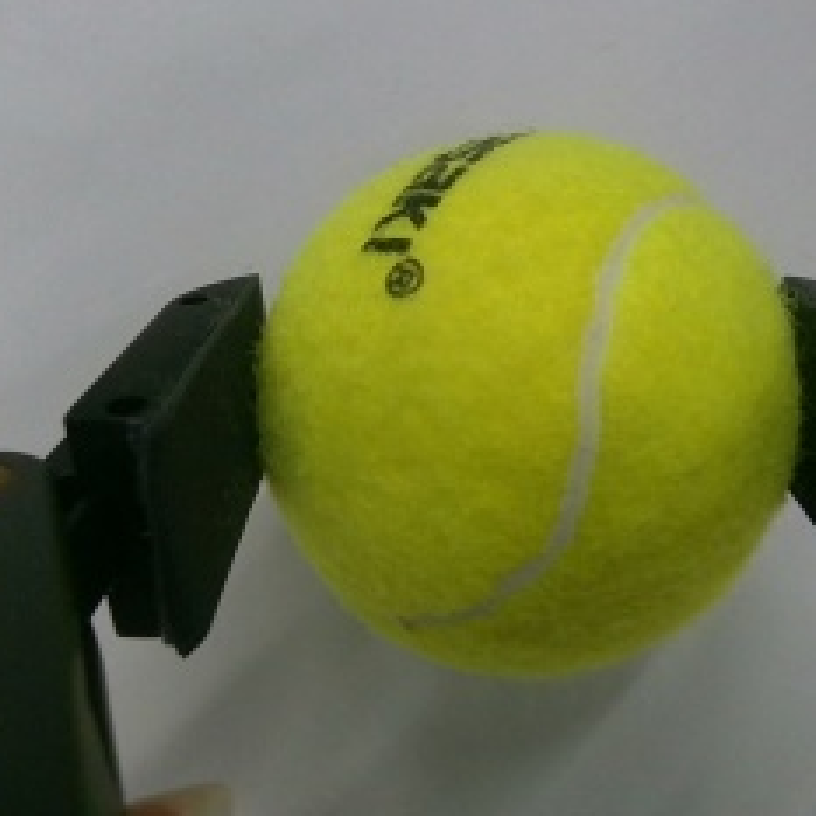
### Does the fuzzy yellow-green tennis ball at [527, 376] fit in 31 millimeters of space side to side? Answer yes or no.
No.

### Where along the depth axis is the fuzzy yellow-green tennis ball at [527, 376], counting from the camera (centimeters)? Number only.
8

